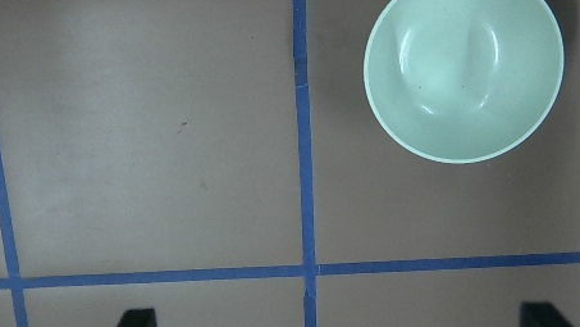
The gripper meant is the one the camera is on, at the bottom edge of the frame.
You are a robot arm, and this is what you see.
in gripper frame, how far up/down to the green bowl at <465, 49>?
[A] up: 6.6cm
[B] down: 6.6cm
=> [A]
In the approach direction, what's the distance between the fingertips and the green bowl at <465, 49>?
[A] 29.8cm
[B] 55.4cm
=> [A]
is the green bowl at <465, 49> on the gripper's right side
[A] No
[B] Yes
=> [B]
